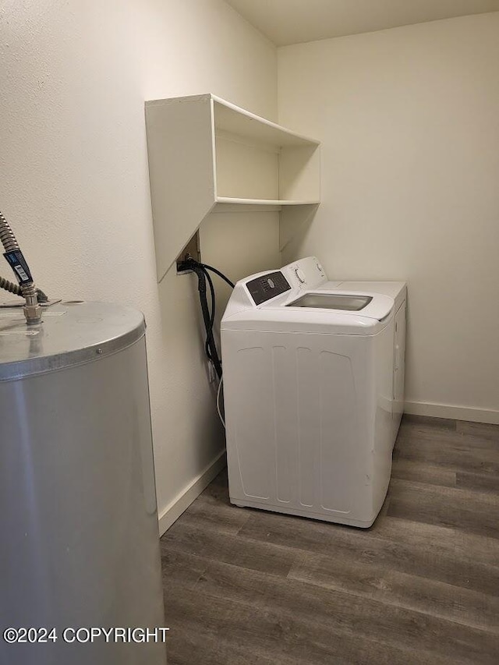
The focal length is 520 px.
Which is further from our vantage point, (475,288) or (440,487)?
(475,288)

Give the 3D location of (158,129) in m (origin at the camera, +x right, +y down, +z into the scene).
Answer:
(-0.33, -0.75, 1.91)

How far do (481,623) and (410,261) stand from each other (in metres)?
2.00

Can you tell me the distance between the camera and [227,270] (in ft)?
8.76

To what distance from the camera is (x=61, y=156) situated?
153 cm

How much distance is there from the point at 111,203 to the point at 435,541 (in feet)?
5.82

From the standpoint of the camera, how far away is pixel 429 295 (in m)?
3.12

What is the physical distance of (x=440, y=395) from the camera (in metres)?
3.23

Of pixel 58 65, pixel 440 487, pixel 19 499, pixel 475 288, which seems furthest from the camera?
pixel 475 288

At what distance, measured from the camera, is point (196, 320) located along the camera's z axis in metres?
2.41

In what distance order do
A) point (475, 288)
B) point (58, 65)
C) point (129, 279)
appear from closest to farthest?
point (58, 65)
point (129, 279)
point (475, 288)

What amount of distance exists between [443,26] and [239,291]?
189 cm

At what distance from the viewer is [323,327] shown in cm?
205

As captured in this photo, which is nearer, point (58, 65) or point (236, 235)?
point (58, 65)

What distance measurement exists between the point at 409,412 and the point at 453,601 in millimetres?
1650

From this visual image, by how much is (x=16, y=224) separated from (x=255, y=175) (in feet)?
5.89

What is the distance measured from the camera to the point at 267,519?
2.28 meters

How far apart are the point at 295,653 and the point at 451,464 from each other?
1.44 m

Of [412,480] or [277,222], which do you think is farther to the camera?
[277,222]

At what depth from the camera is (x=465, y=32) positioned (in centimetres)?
278

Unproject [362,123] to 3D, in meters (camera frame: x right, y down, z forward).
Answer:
(0.67, -1.23, 3.06)

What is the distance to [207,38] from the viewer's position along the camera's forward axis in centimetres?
234

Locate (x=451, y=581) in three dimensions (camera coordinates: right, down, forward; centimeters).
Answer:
(71, 88, 185)
